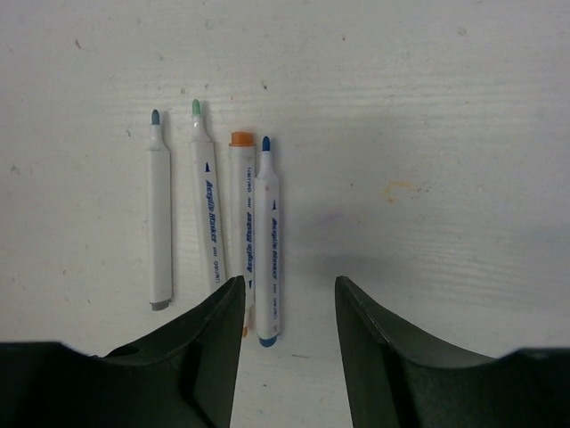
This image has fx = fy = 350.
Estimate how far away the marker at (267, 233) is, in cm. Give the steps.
Actual size ≈ 11.0 cm
Endpoints: (267, 137), (267, 346)
Apparent size = 346 − 137 = 209 px
Depth = focal length × actual size ÷ apparent size = 350 × 11.0 ÷ 209 = 18.4 cm
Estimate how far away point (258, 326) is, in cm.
18.9
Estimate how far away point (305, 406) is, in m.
0.20
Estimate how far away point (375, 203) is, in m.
0.17
